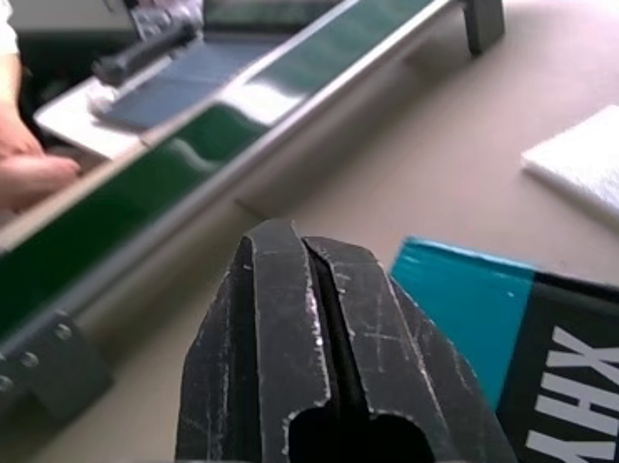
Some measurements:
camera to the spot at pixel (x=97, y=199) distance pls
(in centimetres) 41.6 cm.
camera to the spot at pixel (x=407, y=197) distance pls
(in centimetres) 42.6 cm.
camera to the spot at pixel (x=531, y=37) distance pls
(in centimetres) 53.0 cm.
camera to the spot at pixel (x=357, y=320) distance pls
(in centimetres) 7.3 cm.
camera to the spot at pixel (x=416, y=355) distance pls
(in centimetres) 7.2 cm.
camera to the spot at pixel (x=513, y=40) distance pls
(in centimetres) 53.4 cm.
